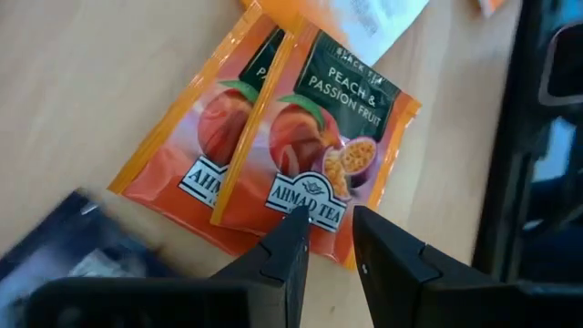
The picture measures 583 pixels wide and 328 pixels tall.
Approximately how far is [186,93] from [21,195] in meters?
0.057

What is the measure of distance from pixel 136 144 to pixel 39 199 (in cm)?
3.1

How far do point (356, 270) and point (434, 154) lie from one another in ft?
0.220

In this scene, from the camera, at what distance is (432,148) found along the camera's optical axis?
142mm

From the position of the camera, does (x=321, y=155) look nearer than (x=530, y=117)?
Yes

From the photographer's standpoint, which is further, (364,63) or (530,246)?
(530,246)

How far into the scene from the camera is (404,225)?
0.449 ft

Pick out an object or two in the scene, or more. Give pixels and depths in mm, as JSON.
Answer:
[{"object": "dark sachet", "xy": [69, 241], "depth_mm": 89}]

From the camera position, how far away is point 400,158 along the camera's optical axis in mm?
136

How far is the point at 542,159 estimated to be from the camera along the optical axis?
0.157 meters

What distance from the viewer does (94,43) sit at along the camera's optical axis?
9.1 centimetres

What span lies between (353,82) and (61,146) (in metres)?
0.106

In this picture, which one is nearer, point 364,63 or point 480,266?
point 364,63

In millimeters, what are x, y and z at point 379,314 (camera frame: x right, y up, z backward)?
(23, -39, -78)

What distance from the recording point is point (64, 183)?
8.9 cm

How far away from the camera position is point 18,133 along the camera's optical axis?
8.5cm

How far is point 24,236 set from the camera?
3.37 inches

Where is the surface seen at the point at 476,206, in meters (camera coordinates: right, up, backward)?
(0.096, -0.020, -0.154)
